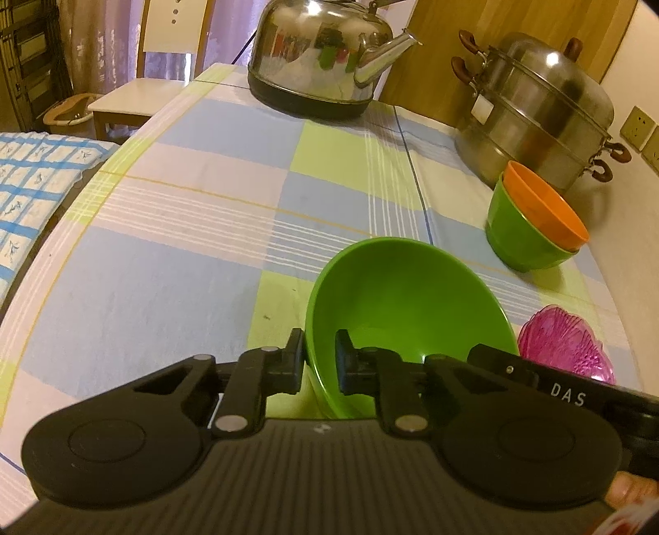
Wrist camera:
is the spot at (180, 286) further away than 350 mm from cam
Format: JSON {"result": false}
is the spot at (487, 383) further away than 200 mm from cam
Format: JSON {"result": false}
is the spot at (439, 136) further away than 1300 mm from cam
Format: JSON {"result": false}
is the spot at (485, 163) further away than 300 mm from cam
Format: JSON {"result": true}
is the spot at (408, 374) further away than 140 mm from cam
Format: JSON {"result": false}
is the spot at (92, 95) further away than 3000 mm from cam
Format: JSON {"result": false}
